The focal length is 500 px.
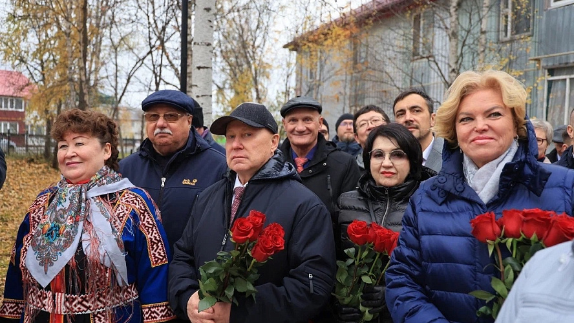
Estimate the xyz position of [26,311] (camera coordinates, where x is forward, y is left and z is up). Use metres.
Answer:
(3.16, 1.64, -0.95)

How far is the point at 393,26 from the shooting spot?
1870 centimetres

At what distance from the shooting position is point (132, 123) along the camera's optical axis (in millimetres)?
76750

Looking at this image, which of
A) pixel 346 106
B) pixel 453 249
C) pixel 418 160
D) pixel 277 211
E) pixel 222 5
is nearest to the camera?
pixel 453 249

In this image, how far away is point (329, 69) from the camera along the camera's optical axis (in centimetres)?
2253

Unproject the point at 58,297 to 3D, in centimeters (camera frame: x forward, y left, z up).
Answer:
(306, 139, -83)

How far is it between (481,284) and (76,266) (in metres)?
2.30

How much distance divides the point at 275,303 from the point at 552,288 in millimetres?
1704

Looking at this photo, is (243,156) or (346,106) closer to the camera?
(243,156)

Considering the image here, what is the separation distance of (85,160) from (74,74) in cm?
1742

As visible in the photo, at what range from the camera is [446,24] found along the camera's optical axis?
53.2ft

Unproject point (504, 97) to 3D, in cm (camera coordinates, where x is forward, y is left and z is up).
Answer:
(250, -108, 32)

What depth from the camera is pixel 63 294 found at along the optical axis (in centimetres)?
306

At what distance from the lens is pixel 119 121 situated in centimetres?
3086

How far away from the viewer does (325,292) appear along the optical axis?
2893mm

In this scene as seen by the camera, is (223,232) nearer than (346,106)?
Yes

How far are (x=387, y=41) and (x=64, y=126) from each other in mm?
17434

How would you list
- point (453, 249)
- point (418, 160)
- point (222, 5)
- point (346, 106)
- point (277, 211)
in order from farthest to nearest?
1. point (346, 106)
2. point (222, 5)
3. point (418, 160)
4. point (277, 211)
5. point (453, 249)

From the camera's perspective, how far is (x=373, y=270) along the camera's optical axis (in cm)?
304

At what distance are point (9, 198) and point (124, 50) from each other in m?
8.86

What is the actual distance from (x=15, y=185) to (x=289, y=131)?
52.9ft

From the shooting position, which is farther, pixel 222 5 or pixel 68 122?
pixel 222 5
